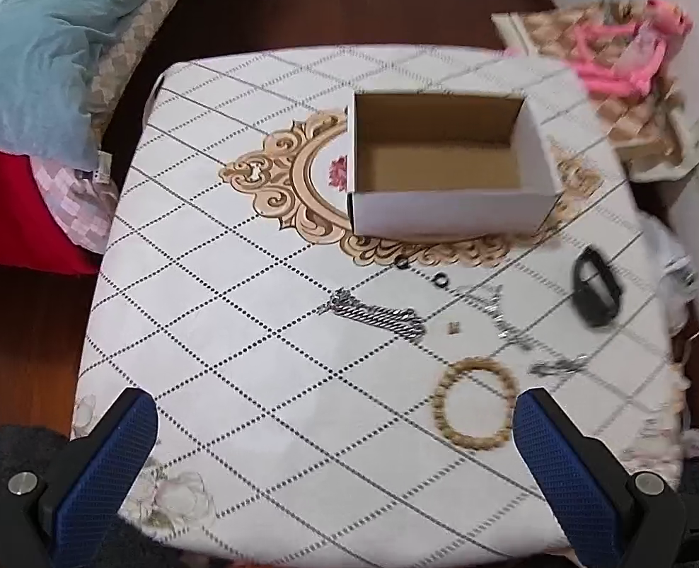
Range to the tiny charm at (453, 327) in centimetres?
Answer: Its depth is about 35.4 cm.
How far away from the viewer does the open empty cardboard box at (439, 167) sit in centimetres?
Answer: Maybe 41.9 cm.
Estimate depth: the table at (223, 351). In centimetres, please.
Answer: Close to 35.5 cm.
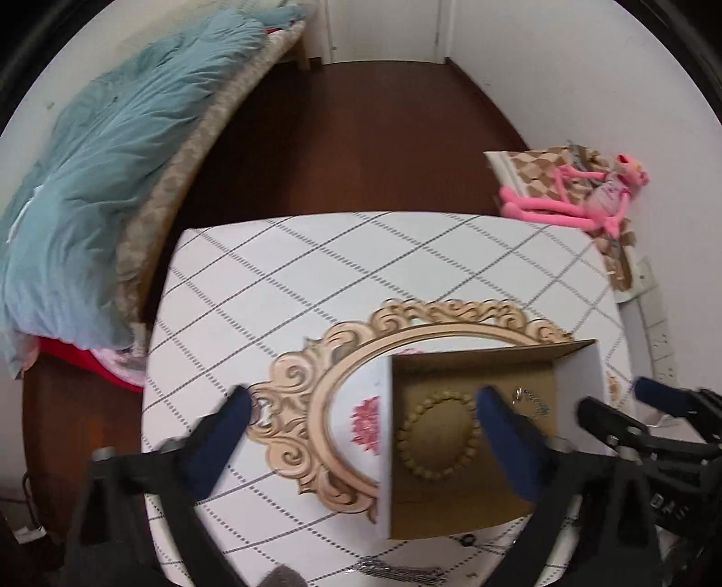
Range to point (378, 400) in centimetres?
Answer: Its depth is about 22.0 cm.
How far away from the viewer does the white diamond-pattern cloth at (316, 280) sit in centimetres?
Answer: Maybe 26.5 cm.
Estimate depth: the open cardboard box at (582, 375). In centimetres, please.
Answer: Close to 17.3 cm.
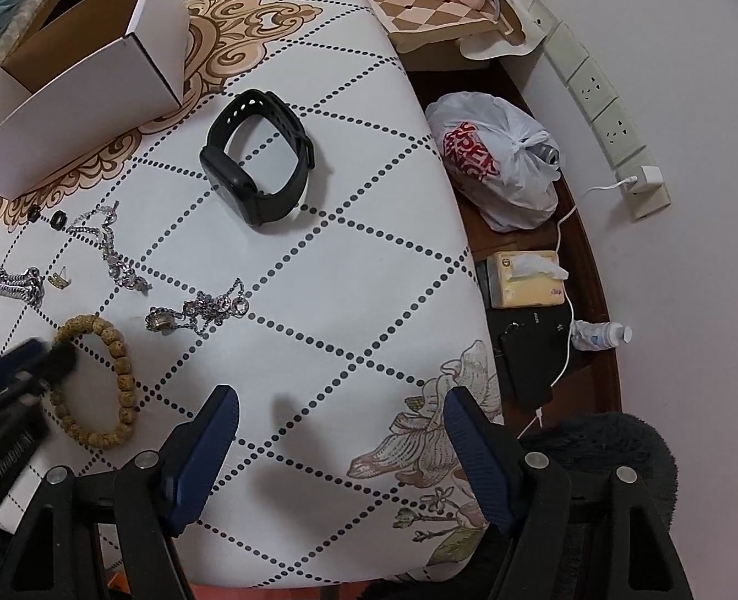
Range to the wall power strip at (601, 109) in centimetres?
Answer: Its depth is about 39.0 cm.
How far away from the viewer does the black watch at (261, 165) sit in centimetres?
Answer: Maybe 15.7 cm.
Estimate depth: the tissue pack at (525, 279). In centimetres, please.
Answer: Close to 51.8 cm.
